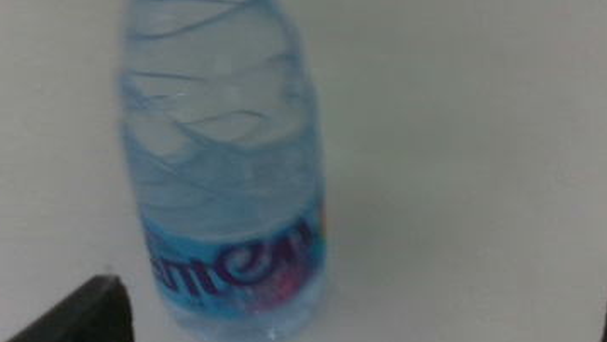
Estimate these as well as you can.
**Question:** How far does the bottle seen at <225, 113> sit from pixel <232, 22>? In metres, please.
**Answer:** 0.026 meters

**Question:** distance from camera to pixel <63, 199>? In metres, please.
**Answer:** Looks like 0.344 meters.

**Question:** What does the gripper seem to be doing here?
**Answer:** possibly approaching a bottle to grasp it

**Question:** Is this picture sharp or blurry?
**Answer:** It is rather blurry, with soft edges throughout.

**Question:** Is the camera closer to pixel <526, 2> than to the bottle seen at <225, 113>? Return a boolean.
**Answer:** False

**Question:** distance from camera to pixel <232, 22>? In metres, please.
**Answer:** Maybe 0.208 meters.

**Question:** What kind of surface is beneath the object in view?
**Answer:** a plain, pale grey surface

